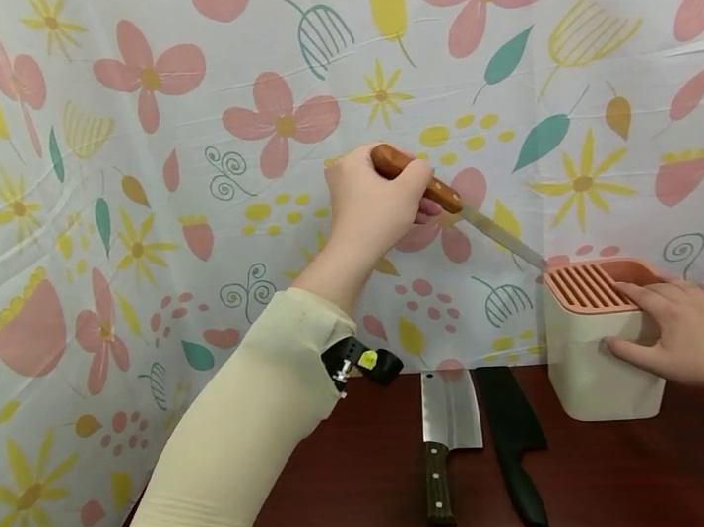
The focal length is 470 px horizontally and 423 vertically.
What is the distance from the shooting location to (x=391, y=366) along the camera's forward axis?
0.382m

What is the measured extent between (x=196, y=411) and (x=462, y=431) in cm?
43.7

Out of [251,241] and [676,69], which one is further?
[251,241]

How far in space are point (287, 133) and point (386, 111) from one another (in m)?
0.133

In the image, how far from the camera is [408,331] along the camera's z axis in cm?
74.3

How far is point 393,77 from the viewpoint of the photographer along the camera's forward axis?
1.782 ft

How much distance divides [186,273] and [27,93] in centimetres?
34.7

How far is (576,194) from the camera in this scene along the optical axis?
0.604 m

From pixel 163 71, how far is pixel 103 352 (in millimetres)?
380

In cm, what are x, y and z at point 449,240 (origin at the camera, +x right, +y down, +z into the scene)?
(13.6, -3.5, 65.2)

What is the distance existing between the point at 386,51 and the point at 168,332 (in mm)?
563

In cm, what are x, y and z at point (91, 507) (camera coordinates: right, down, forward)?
(-28.8, 29.9, 51.3)

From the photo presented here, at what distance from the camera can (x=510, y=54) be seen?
529 millimetres

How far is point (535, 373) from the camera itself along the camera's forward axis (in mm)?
740

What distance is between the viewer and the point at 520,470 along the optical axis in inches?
22.33

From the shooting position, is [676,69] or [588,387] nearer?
[676,69]

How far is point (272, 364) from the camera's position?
1.082 ft

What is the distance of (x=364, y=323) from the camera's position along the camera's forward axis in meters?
0.741

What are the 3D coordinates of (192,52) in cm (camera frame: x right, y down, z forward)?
(-19.1, -28.1, 55.5)

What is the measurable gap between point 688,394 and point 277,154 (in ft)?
2.172
